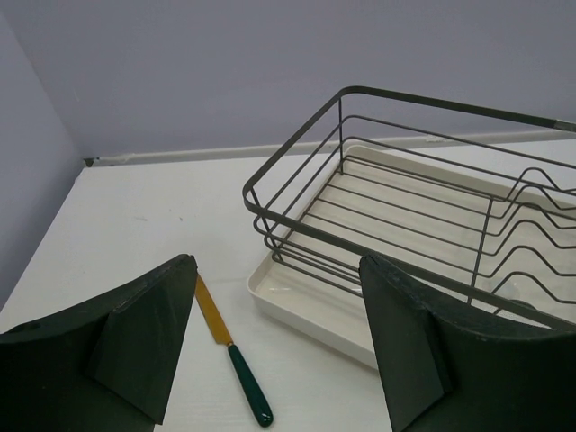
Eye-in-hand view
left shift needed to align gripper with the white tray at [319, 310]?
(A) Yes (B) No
B
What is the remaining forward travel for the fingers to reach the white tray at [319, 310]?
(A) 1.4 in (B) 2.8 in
B
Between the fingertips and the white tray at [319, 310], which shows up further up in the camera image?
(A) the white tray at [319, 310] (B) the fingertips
B
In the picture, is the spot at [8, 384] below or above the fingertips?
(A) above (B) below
B
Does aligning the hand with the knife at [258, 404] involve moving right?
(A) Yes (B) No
B
